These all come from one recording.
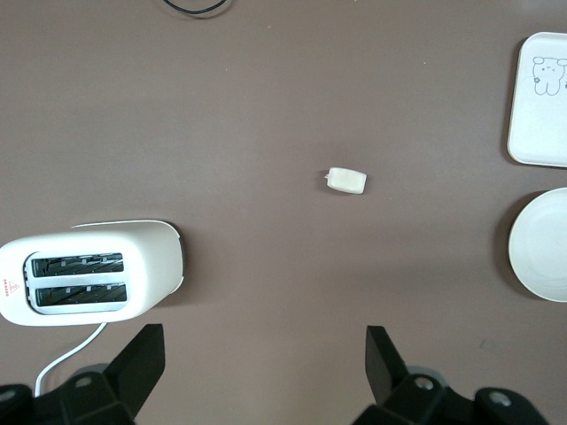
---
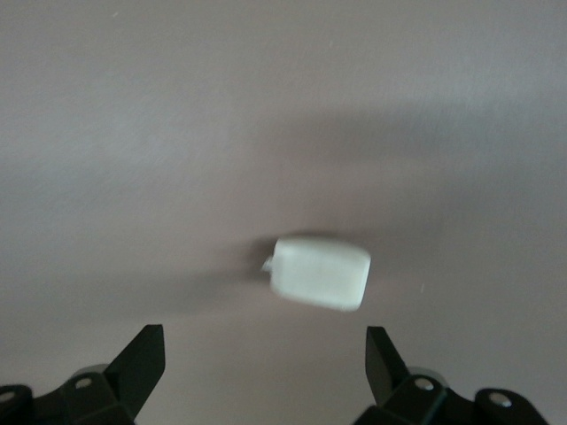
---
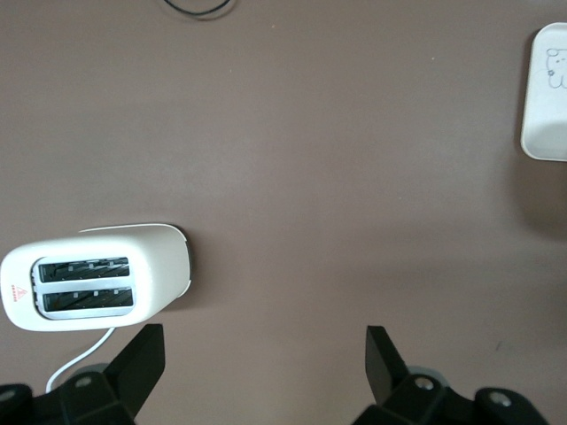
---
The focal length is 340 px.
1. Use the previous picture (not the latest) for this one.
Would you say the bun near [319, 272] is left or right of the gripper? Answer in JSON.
{"answer": "right"}
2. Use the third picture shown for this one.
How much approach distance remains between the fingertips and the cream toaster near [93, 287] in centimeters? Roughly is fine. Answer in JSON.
{"answer_cm": 32}
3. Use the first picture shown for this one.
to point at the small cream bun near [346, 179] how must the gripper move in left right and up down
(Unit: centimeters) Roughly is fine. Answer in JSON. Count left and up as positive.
{"left_cm": -11, "up_cm": 9}
